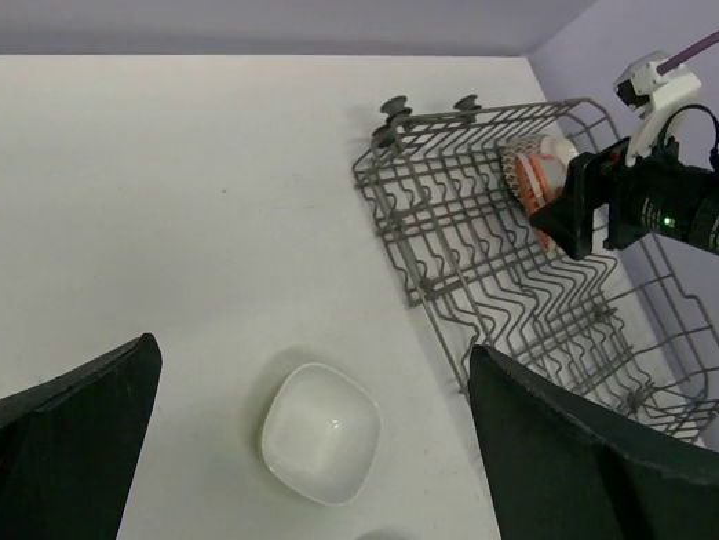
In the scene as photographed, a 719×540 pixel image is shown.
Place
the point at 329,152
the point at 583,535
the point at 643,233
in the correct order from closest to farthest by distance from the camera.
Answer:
the point at 583,535 < the point at 643,233 < the point at 329,152

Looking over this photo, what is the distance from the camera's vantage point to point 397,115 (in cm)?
53.6

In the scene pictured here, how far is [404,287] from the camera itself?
581 millimetres

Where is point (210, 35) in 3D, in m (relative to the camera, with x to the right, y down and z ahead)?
(-0.151, -0.236, 0.542)

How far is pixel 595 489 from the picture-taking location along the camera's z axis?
0.077 meters

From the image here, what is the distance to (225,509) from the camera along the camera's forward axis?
406 mm

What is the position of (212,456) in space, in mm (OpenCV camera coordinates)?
(-115, 147, 413)

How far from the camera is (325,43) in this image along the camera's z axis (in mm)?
644

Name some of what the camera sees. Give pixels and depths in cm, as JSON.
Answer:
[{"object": "white squarish bowl", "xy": [320, 433], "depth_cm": 46.8}, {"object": "rack", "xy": [515, 300], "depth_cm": 67.7}]

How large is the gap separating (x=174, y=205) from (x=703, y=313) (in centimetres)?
72.0

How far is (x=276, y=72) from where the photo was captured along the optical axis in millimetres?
580

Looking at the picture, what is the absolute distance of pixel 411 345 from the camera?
1.843ft

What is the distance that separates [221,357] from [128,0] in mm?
315

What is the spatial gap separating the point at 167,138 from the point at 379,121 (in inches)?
10.27

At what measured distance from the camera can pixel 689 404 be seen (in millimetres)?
781

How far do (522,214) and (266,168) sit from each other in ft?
1.241

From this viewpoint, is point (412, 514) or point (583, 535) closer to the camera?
point (583, 535)

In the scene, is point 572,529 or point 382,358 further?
point 382,358
